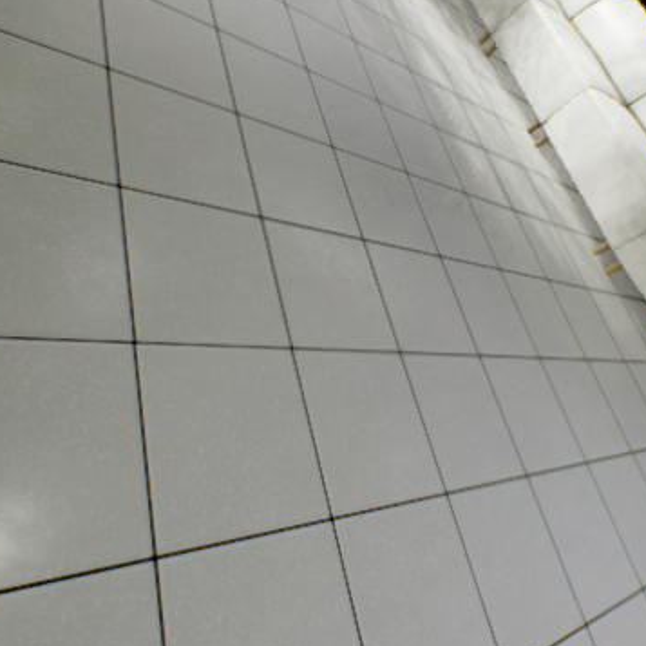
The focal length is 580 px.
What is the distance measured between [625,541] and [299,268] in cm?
181

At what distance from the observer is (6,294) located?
1366 mm

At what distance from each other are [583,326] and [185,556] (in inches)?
106

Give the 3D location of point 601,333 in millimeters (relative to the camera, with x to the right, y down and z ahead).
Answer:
(1677, 47, 3424)

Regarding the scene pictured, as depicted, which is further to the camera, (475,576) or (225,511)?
(475,576)

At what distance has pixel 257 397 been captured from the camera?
5.49 ft

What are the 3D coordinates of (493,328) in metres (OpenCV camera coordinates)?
(0.79, 0.01, 2.66)

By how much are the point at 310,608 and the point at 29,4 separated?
196 cm

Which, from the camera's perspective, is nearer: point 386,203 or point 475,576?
point 475,576

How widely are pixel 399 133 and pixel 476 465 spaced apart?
177 cm

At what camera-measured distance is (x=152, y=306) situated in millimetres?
1591

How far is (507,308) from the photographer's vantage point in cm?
284

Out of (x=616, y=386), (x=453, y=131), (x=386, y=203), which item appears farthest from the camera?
(x=453, y=131)

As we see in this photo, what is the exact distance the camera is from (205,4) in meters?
2.42

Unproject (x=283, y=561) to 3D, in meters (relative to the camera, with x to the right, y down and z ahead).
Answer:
(-0.09, 0.57, 1.51)

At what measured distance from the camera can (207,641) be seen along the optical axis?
4.34 ft

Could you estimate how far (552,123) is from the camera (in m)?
4.25

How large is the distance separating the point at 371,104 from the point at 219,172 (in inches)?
52.4

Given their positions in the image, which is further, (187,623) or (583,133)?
(583,133)

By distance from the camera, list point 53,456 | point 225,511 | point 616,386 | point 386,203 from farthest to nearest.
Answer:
point 616,386
point 386,203
point 225,511
point 53,456

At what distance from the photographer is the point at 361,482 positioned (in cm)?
177

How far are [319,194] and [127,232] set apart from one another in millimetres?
885

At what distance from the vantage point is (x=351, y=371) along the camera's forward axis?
1953 millimetres
